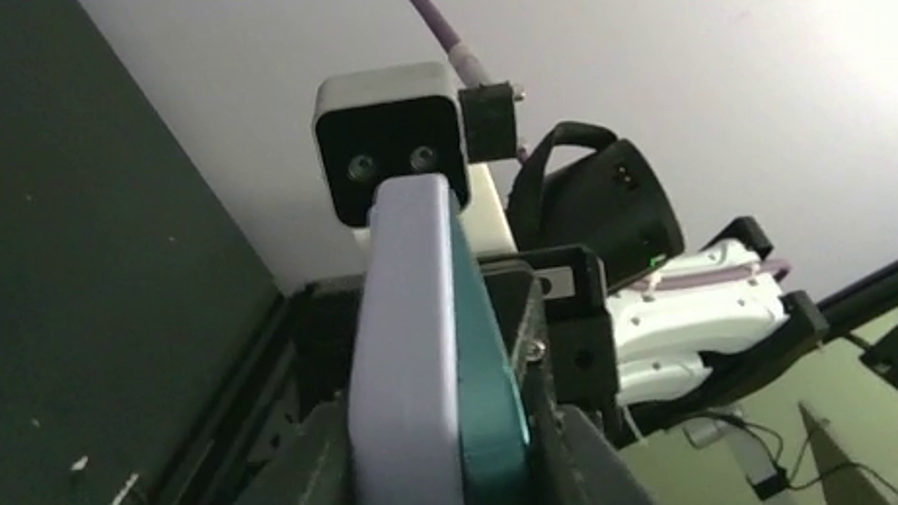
To be aimed dead at the phone at [499, 426], I should move in my camera view up.
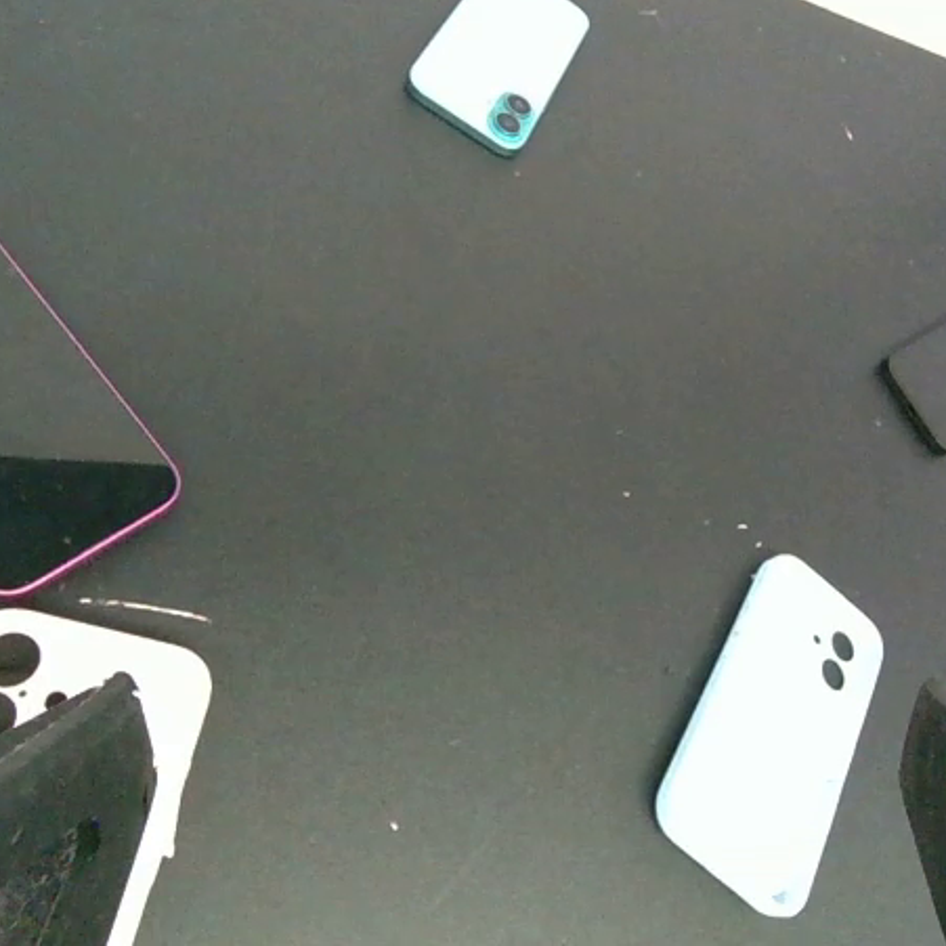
To be aimed dead at the light blue case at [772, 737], I should move in my camera view down.
